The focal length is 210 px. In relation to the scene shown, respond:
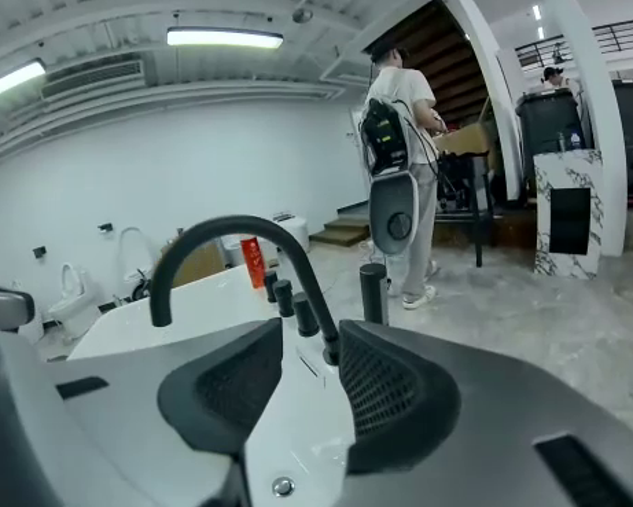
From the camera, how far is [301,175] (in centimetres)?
417.3

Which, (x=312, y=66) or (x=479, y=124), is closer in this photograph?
(x=479, y=124)

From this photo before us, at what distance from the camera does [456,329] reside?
3.950 ft

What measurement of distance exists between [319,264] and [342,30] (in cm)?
375.3

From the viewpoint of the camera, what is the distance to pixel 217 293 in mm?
899

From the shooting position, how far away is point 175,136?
2665 millimetres

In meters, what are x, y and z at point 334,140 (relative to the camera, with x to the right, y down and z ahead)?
(0.463, -2.700, 4.559)

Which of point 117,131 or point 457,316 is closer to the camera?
point 457,316

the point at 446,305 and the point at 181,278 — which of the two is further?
the point at 181,278

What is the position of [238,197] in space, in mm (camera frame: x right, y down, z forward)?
(-1406, -983, 3478)

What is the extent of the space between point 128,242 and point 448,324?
3.80 meters

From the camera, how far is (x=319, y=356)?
484 mm

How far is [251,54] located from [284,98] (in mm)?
1337

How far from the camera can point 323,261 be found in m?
3.08

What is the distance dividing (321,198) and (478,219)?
134.14 inches

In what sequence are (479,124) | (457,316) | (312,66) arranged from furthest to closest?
1. (312,66)
2. (479,124)
3. (457,316)

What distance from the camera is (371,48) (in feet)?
8.15

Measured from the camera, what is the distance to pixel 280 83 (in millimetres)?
2926

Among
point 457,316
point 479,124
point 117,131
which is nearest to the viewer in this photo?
point 457,316

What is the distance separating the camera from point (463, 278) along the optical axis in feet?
5.51

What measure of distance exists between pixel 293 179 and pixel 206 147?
1802 millimetres

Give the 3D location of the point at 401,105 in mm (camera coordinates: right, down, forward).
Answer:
(533, -869, 1015)

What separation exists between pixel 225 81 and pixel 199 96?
0.58m
